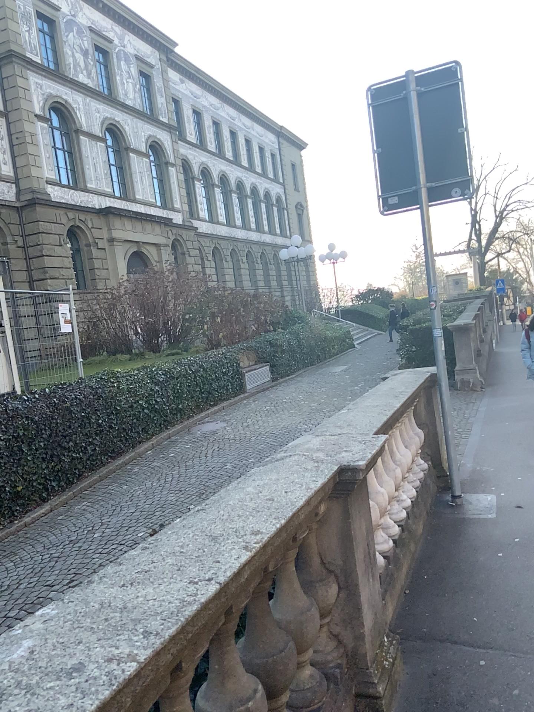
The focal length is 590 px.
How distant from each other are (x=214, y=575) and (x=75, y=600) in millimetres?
282

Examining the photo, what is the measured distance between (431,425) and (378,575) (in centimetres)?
215

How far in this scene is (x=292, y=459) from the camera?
222 cm

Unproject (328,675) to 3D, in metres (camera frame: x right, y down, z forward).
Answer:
(0.23, 1.22, 2.19)

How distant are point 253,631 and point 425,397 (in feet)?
10.9

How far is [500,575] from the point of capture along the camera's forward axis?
3434 mm

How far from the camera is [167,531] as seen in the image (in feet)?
5.02

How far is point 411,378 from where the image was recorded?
4.23m

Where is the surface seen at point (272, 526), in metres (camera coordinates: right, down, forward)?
(0.02, 0.47, 1.56)

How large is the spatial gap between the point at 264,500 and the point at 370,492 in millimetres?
1055

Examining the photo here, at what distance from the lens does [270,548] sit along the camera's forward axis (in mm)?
1672

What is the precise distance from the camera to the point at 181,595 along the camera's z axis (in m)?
1.17

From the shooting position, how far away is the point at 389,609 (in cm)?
297

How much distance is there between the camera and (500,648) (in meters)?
2.73

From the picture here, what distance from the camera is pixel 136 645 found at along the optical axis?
39.7 inches

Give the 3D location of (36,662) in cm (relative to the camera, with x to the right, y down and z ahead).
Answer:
(-37, 51, 96)
